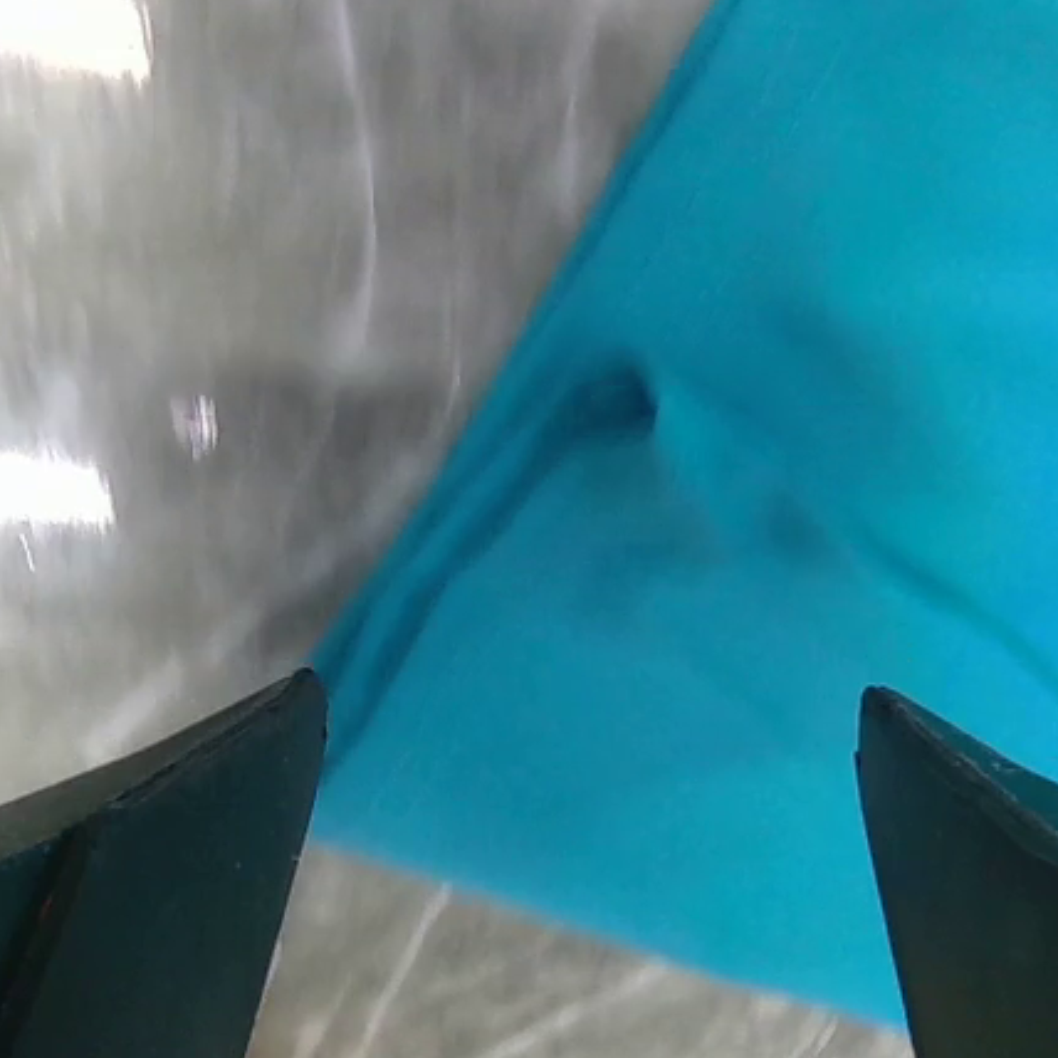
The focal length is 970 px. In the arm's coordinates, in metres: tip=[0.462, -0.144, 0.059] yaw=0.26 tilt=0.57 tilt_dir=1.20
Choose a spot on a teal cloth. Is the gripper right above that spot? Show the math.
Teal cloth: at (967, 362)
Spot straight below the gripper: (520, 594)
Gap right in the picture: about 0.093 m
Gap up in the picture: about 0.038 m
Picture right, in the arm's axes = (cos(yaw), sin(yaw)) = (cos(0.26), sin(0.26)) = (0.966, 0.257)
Picture up, in the arm's axes = (-sin(yaw), cos(yaw)) = (-0.257, 0.966)
Move = gap right * picture right + gap up * picture up = 0.093 * (0.966, 0.257) + 0.038 * (-0.257, 0.966) = (0.080, 0.061) m
Goal = tip + move = (0.462, -0.144) + (0.080, 0.061) = (0.542, -0.083) m
Length of the move = sqrt(0.080^2 + 0.061^2) = 0.101 m
Lined up (within 0.02 m)? 0.101 >= 0.02, so no
